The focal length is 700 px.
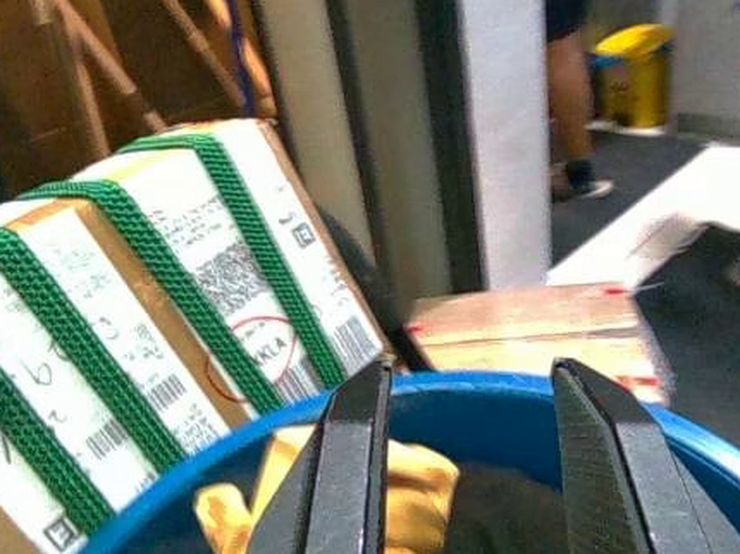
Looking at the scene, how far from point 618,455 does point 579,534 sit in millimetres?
16

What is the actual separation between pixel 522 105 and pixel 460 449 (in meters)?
0.887

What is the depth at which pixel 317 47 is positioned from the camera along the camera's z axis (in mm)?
1017

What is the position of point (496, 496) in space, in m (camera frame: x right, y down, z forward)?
(0.051, 0.089, 0.277)

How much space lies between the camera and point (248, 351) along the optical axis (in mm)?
377

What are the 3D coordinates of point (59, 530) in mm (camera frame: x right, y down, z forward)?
(-137, 112, 311)

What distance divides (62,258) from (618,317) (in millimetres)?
856

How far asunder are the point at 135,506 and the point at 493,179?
0.897 metres

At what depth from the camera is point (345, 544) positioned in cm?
7.1

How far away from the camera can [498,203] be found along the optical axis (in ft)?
3.733

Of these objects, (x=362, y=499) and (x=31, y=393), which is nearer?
(x=362, y=499)

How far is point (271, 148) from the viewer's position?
1.332 feet

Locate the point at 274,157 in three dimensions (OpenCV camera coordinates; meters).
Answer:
(-0.055, -0.069, 0.407)

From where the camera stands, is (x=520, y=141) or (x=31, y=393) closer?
(x=31, y=393)

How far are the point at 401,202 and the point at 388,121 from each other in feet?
0.425

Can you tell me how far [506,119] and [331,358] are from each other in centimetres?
79.4

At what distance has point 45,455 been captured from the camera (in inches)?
12.32

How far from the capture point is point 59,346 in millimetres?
323

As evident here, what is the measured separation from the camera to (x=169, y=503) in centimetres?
31.4

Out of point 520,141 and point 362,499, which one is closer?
point 362,499

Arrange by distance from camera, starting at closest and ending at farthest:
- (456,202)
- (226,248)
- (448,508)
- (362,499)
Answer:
(362,499), (448,508), (226,248), (456,202)

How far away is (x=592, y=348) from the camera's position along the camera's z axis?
97.1 centimetres

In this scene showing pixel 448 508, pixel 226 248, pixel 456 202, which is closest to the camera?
pixel 448 508
